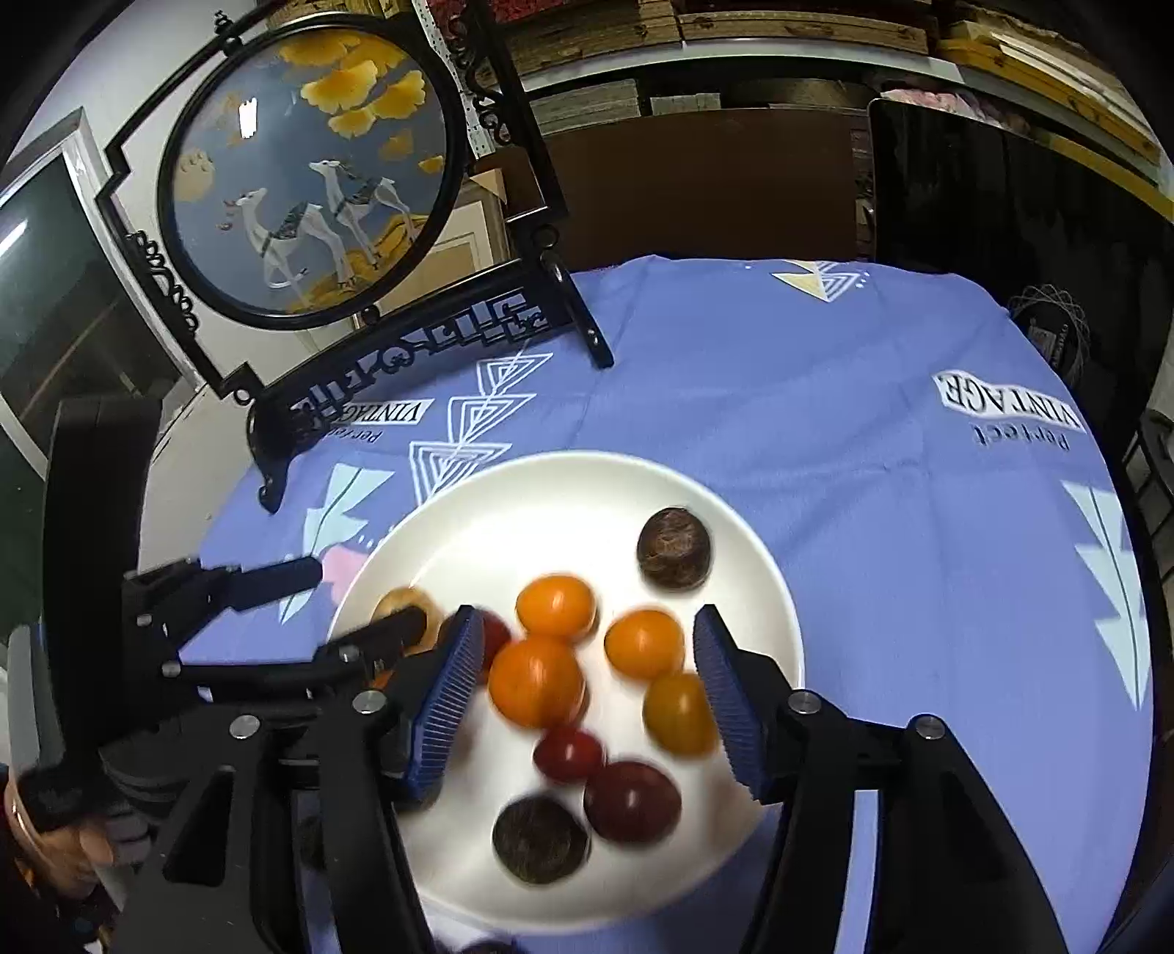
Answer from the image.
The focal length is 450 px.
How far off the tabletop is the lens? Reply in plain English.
The camera is at 21.7cm.
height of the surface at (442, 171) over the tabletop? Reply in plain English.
It's 19.7cm up.
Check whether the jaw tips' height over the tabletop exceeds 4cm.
yes
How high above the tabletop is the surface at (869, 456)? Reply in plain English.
It's 0.0cm up.
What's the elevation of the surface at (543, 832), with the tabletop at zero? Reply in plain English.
Its height is 3.2cm.
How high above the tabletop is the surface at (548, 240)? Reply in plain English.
It's 9.7cm up.
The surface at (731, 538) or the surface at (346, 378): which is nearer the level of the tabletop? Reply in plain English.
The surface at (731, 538) is lower.
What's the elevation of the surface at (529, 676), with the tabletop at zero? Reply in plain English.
It's 4.1cm up.
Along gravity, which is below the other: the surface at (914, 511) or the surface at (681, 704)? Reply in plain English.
It's the surface at (914, 511).
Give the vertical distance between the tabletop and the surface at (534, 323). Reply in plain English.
Its height is 2.2cm.
